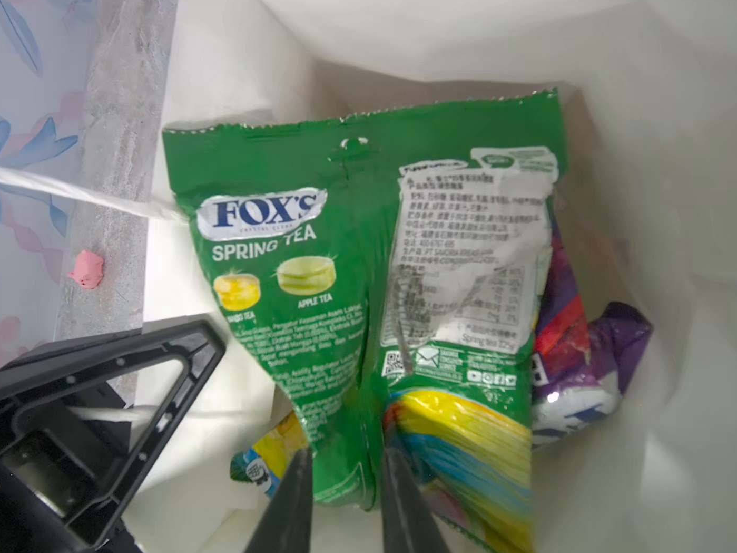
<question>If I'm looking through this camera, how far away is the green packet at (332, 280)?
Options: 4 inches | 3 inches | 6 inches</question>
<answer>4 inches</answer>
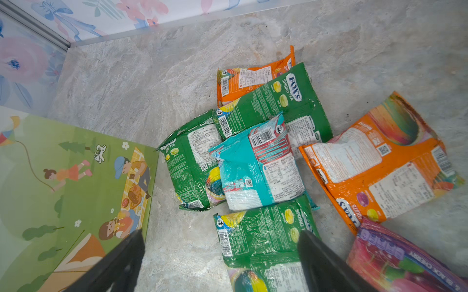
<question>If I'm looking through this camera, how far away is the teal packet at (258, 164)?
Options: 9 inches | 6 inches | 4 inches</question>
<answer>9 inches</answer>
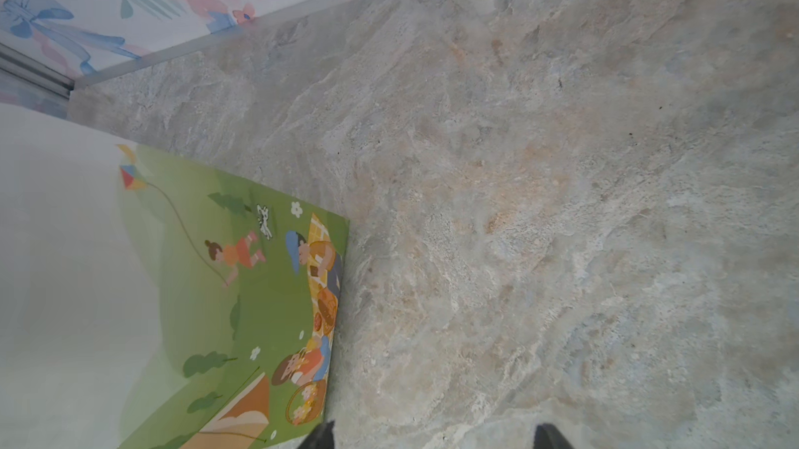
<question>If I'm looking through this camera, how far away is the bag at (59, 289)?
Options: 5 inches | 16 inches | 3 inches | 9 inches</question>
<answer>5 inches</answer>
